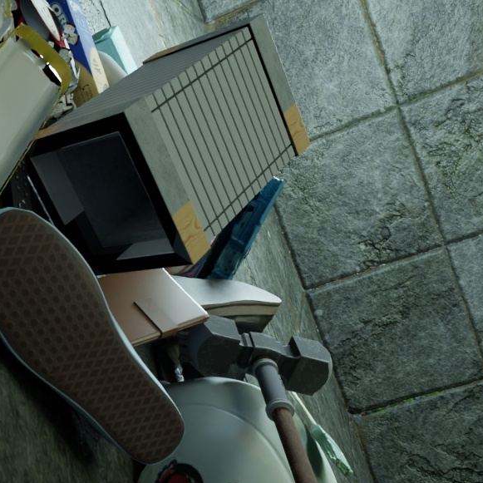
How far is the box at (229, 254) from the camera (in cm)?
96.3
